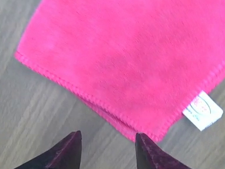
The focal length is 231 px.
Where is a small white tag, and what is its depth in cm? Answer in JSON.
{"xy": [204, 110], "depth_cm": 19.3}
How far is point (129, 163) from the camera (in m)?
0.227
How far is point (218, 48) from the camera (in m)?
0.179
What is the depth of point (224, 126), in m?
0.209
